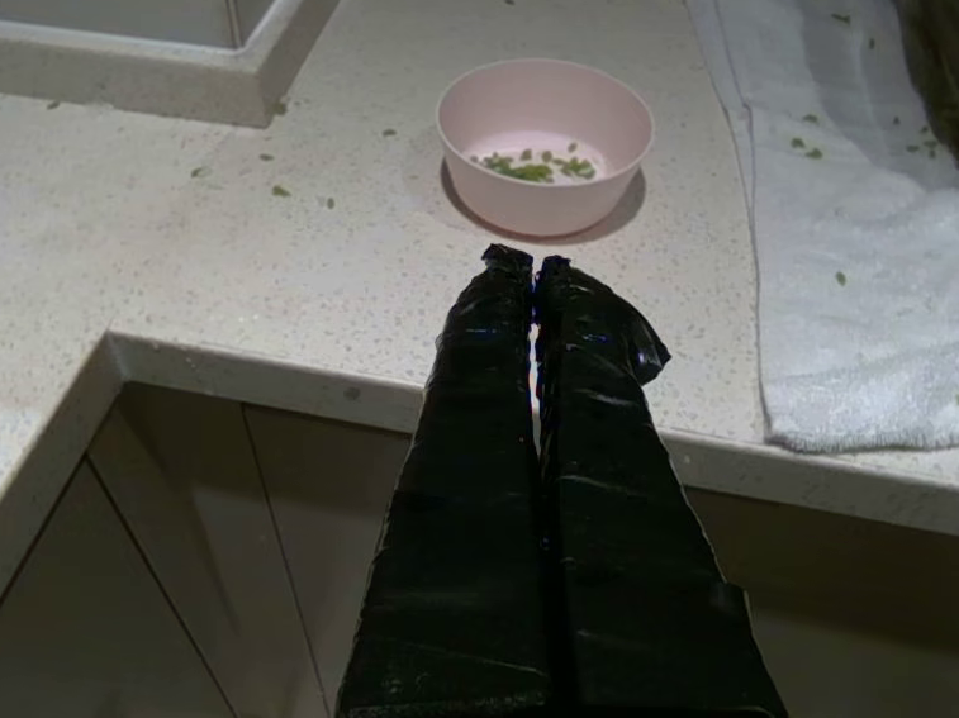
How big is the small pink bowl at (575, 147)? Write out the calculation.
Physical size ≈ 11.5 cm
Edges: (445, 147), (649, 147)
Size in the image = 649 - 445 = 204 px
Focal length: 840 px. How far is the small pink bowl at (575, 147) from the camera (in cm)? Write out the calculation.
Distance from the camera = focal length * physical size / size in the image = 840 * 11.5 / 204 = 47.4 cm
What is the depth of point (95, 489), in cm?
45.7
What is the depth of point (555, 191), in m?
0.419
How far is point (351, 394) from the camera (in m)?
0.400
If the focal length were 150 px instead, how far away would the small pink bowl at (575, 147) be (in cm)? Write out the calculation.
Distance from the camera = focal length * physical size / size in the image = 150 * 11.5 / 204 = 8.5 cm
